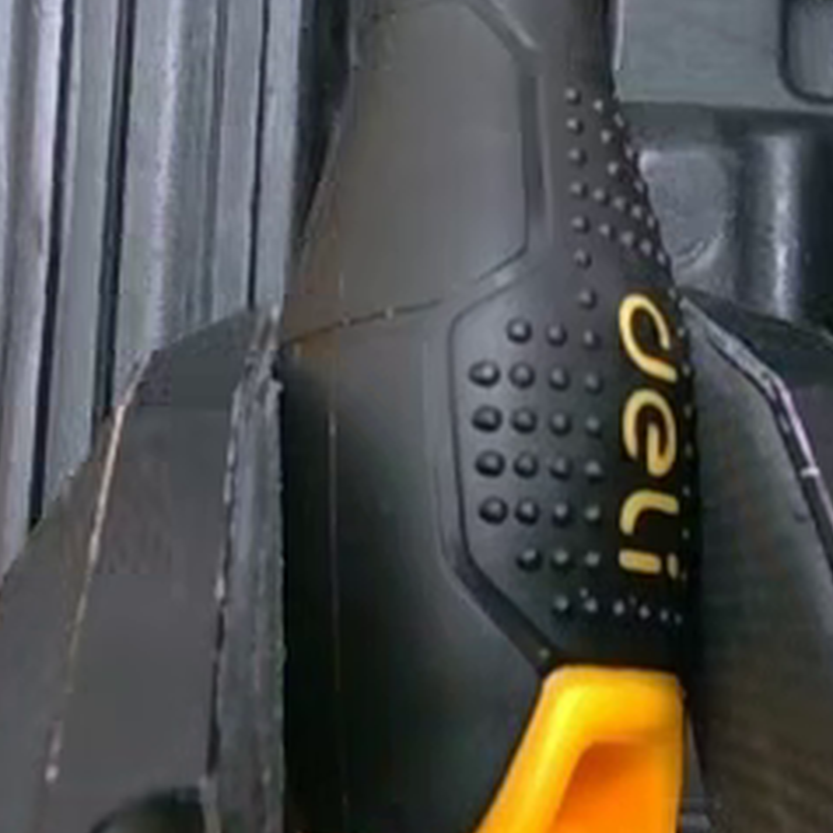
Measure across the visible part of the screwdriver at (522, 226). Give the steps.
True span: about 2.3 cm
Endpoints: (303, 231), (656, 224)
Span in pixels = sqrt((656 - 303)^2 + (231 - 224)^2) = 353 px
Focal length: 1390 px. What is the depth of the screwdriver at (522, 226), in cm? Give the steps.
Distance = focal length * true span / span in pixels = 1390 * 2.3 / 353 = 9.1 cm
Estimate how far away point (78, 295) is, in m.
0.118
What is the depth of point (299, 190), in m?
0.122
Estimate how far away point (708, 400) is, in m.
0.080
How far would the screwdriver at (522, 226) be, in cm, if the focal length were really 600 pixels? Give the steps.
Distance = focal length * true span / span in pixels = 600 * 2.3 / 353 = 3.9 cm
